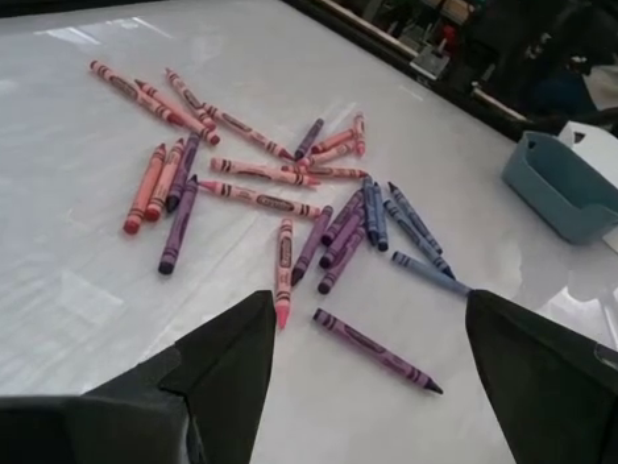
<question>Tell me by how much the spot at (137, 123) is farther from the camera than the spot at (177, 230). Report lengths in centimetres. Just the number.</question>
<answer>6.6</answer>
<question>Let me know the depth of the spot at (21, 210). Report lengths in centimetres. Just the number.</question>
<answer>21.5</answer>
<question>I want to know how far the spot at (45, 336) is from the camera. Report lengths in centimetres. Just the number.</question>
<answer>17.7</answer>
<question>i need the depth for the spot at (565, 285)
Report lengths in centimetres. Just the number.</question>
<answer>40.7</answer>
